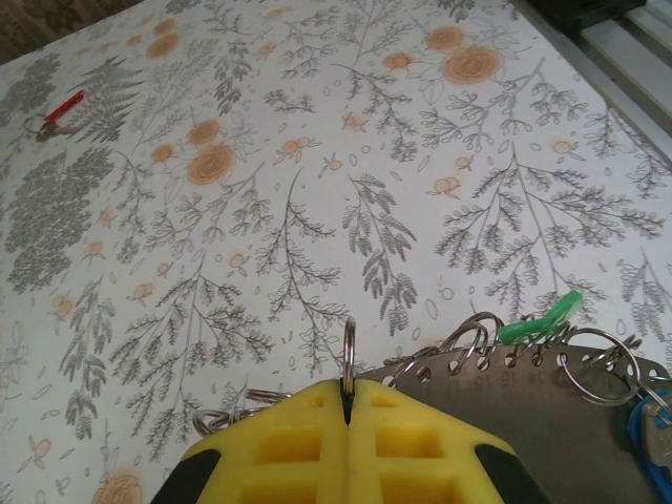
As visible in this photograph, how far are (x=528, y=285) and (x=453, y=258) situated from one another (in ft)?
0.126

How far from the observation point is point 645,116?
0.740 ft

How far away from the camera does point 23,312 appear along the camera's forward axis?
0.938ft

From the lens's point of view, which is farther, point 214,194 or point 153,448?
point 214,194

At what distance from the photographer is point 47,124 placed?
416 mm

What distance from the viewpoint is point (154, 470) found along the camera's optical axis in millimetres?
201

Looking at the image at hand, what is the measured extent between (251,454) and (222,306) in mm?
186

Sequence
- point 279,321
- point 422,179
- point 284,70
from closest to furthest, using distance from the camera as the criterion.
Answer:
1. point 279,321
2. point 422,179
3. point 284,70

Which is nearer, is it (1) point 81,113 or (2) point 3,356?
(2) point 3,356

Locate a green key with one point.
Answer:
(542,322)

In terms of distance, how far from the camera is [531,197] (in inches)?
8.63

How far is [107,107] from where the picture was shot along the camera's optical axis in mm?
401

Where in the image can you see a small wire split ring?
(349, 352)

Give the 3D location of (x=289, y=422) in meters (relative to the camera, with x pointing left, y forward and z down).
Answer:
(0.009, 0.072, 0.030)

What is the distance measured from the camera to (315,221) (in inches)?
9.96

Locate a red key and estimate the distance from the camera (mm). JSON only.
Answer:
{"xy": [59, 111], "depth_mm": 416}

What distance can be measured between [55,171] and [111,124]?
0.066 m

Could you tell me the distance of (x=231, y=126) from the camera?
327 millimetres

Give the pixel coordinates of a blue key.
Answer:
(643, 435)

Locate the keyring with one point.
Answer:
(601,369)

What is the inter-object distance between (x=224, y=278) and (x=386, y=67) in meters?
0.198

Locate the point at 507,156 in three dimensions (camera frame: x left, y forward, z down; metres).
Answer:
(-0.098, 0.237, -0.056)
